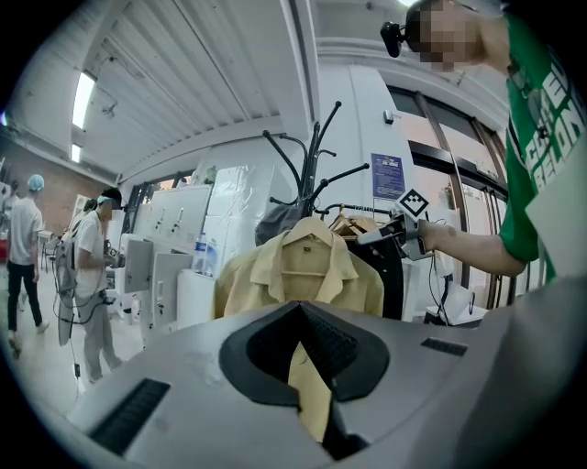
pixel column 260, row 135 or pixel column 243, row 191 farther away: pixel column 260, row 135
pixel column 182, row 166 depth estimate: 1.855 metres
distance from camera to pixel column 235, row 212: 0.742 metres
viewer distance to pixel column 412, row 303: 0.833 metres
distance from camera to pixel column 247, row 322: 0.072 metres
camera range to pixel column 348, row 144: 1.161 metres
